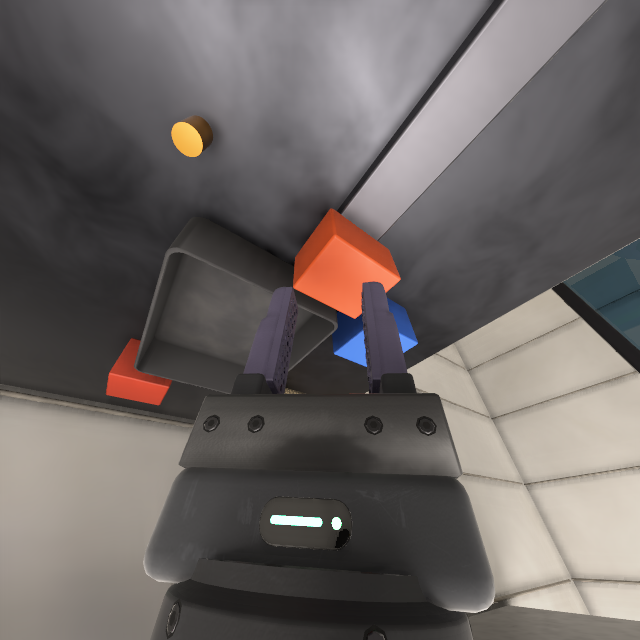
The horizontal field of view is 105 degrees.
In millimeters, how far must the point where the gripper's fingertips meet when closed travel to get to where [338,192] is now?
96

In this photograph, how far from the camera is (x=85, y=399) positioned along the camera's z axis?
16.13 inches

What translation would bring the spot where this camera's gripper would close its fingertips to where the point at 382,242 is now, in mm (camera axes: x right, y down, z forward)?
(50, -54, 81)

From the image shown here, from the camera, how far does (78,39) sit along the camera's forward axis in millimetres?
123

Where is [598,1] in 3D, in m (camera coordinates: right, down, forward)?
(0.127, -0.145, 0.111)

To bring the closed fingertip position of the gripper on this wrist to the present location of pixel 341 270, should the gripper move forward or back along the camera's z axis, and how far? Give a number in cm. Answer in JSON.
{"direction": "forward", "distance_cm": 3.3}

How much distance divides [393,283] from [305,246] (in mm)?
71

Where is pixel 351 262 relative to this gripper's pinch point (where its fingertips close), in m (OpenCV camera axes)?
(0.016, -0.025, 0.029)

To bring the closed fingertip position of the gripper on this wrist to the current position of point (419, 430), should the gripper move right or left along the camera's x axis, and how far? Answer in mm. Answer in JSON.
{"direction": "right", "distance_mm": 20}

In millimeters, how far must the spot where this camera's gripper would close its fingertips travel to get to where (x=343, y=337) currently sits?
116

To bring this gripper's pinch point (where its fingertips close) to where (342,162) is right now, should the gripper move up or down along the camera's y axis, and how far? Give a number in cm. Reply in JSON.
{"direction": "up", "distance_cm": 9.5}

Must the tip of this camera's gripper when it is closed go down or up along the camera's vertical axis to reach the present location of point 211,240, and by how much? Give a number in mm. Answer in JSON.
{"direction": "up", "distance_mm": 45}

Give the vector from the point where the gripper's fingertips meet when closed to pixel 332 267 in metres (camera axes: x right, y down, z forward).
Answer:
(0.004, -0.022, 0.031)

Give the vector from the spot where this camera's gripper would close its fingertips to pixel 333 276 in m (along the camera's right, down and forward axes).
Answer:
(0.005, -0.017, 0.037)

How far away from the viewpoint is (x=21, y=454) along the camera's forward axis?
33.9 centimetres

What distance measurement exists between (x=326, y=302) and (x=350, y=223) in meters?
0.06

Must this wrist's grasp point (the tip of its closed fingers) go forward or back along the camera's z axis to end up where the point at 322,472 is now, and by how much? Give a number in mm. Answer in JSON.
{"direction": "back", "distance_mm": 73}

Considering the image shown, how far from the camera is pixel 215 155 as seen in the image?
160mm

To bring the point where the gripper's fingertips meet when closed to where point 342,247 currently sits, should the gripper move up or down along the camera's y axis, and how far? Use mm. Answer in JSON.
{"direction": "up", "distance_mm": 32}

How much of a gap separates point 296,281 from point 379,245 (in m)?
0.07
